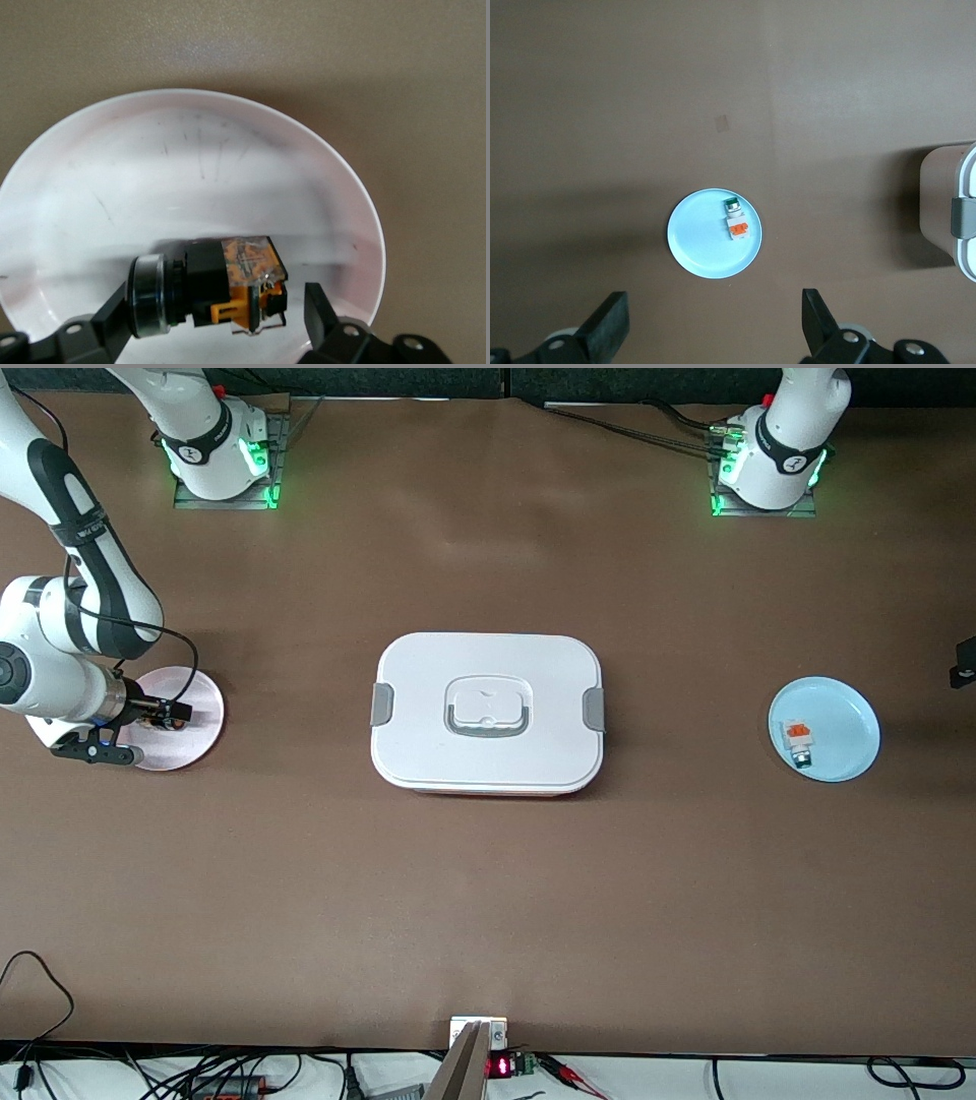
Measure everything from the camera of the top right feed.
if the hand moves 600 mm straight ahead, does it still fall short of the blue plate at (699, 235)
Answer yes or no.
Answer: no
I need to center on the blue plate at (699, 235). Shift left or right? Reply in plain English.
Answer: Left, as far as I can tell.
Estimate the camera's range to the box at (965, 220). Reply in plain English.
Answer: I'd say 438 mm.
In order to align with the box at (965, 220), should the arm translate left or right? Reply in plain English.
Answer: Pretty sure it's right.
